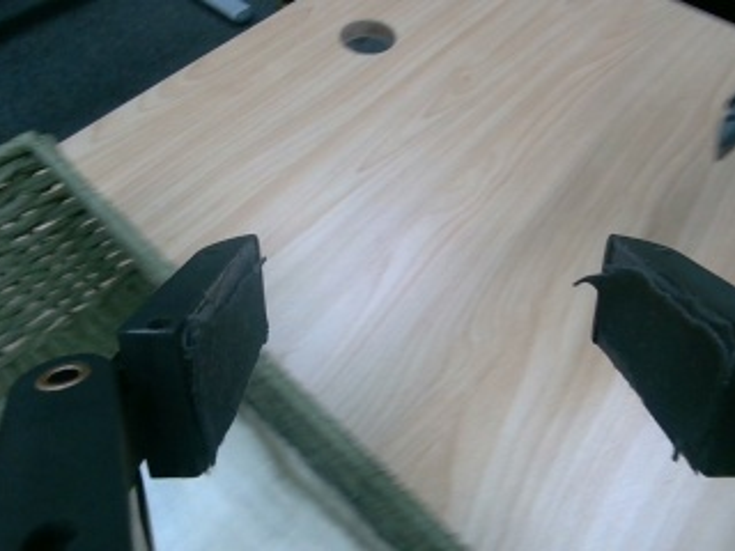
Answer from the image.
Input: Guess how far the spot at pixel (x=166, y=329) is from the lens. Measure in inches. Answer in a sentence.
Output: It's roughly 2.8 inches from the lens.
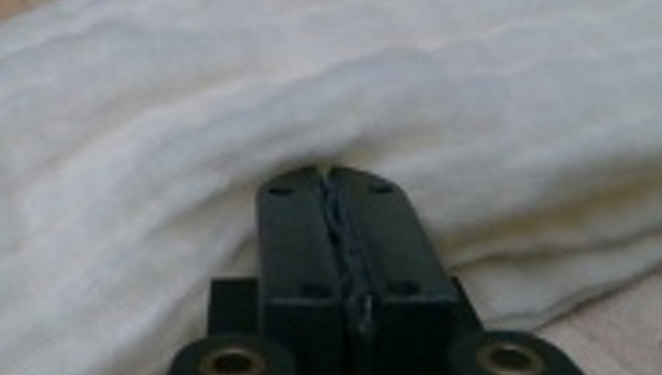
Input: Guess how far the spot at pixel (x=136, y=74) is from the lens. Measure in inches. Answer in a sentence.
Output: It's roughly 3.8 inches from the lens.
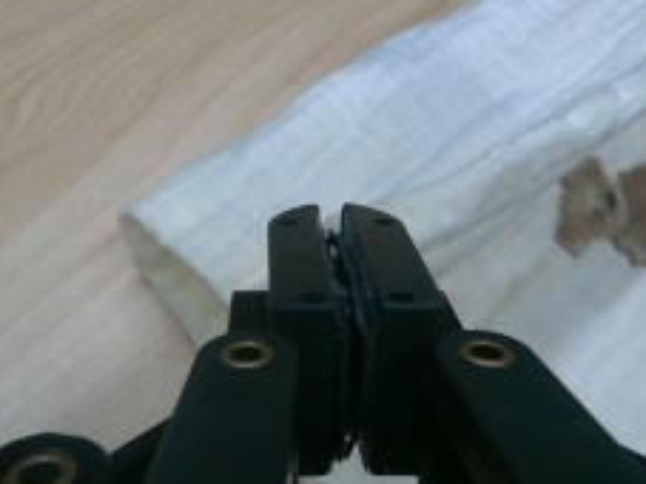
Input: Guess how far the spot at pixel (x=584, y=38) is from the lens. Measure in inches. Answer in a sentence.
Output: It's roughly 9.1 inches from the lens.
